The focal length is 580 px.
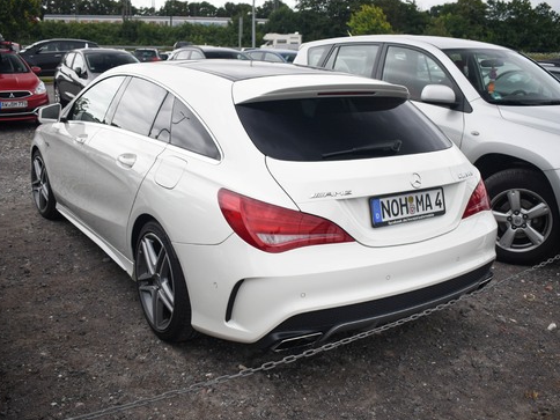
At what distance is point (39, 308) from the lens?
3989 millimetres

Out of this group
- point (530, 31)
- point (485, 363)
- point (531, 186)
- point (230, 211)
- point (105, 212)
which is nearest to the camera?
point (230, 211)

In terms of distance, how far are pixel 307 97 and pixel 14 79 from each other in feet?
33.5

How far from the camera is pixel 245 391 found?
3.12m

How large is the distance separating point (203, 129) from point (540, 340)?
2.55 metres

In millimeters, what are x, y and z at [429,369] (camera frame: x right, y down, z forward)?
(864, 920, 3387)

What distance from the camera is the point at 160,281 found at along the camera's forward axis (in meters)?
3.44

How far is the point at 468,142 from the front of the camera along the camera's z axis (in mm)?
5298

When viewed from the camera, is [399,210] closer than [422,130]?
Yes

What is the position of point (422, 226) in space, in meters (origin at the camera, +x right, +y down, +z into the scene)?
(0.76, 0.09, 3.12)

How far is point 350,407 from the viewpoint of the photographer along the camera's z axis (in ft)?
9.81

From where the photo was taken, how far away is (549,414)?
3.01 metres

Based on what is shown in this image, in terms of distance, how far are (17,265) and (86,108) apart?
1394 millimetres

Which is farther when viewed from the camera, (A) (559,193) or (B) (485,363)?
(A) (559,193)

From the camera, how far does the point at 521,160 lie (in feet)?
16.5

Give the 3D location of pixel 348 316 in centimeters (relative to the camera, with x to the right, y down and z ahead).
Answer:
(33, 51, 284)

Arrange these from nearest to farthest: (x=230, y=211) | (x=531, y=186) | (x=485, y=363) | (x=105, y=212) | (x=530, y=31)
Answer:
(x=230, y=211) → (x=485, y=363) → (x=105, y=212) → (x=531, y=186) → (x=530, y=31)

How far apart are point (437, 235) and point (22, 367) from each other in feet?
7.89

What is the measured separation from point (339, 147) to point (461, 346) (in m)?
1.55

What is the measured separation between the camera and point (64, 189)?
199 inches

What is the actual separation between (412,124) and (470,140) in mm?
1937

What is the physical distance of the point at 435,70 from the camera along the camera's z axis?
5741mm
